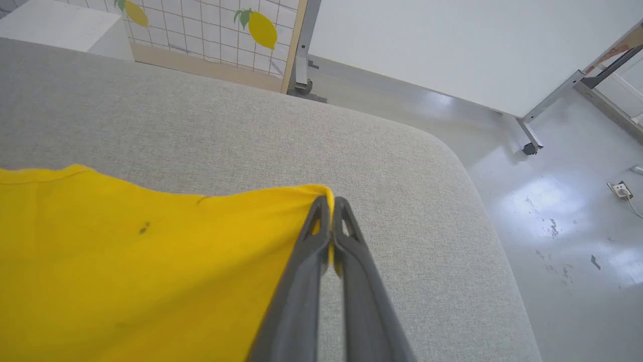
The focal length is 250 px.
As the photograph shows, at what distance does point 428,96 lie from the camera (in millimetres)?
1129

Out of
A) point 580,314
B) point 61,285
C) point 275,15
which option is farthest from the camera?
point 580,314

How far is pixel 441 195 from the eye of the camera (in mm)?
319

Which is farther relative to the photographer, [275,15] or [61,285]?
[275,15]

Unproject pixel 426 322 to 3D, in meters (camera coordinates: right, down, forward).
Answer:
(0.096, 0.130, 0.222)

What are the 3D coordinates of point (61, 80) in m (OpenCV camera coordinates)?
(-0.252, -0.096, 0.226)

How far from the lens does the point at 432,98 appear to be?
44.65 inches

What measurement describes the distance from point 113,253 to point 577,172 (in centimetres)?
168.1

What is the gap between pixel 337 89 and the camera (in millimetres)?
964

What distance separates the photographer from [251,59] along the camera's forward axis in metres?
0.728

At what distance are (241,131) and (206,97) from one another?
6.2 cm

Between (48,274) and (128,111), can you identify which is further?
(128,111)

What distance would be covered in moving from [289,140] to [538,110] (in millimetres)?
1295

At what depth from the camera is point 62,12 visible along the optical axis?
1.860 feet

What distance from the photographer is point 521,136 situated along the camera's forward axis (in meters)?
1.169

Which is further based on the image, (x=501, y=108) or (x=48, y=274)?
(x=501, y=108)

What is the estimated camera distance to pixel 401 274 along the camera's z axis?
0.775 ft

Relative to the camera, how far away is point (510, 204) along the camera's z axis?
89.8 centimetres

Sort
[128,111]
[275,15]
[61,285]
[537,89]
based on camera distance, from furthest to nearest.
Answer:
[537,89] → [275,15] → [128,111] → [61,285]

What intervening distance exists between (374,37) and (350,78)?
20.0cm

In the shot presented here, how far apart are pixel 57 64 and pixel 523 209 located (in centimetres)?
123.7

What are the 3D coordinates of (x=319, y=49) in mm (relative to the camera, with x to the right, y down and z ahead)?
(-9, -465, 879)

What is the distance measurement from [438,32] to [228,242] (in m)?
0.984
